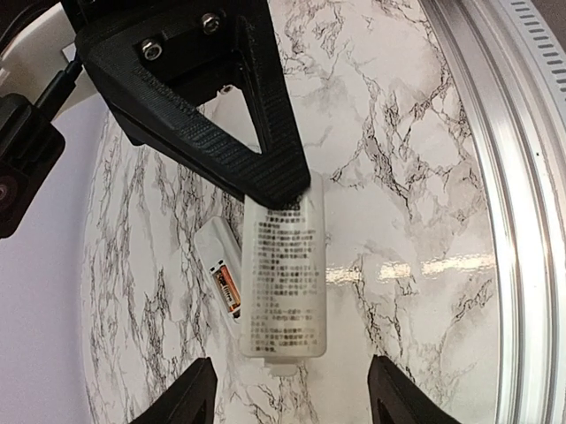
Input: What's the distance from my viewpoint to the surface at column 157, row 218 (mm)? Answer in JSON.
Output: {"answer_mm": 406}
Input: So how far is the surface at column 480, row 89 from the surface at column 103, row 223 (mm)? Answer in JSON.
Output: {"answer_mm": 624}
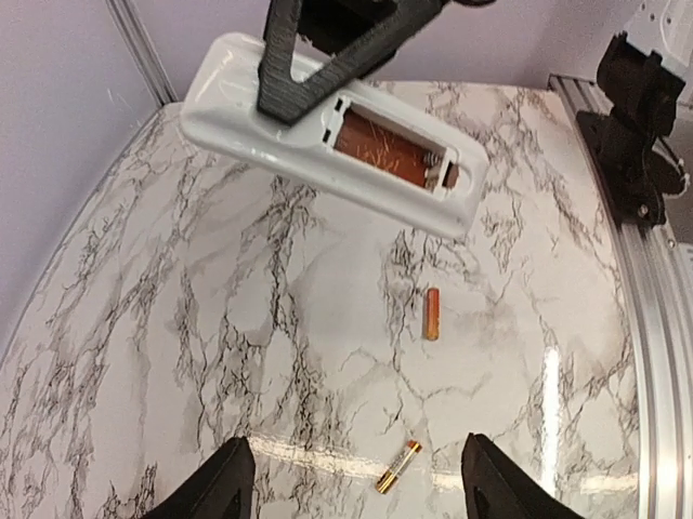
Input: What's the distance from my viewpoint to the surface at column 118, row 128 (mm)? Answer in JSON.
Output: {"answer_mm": 542}
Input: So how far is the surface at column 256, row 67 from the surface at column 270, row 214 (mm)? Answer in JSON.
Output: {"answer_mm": 267}
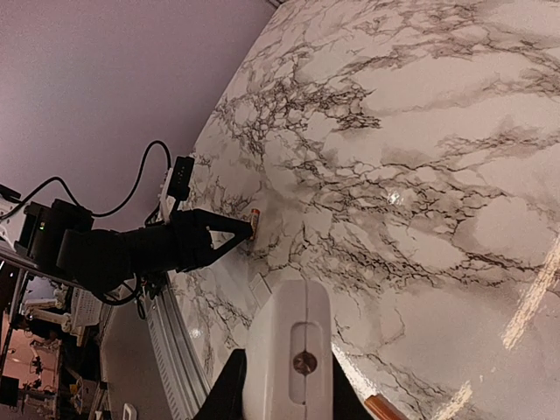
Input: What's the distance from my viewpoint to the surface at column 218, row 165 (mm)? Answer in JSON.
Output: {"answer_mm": 576}
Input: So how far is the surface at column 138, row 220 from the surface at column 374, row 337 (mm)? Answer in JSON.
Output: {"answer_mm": 761}
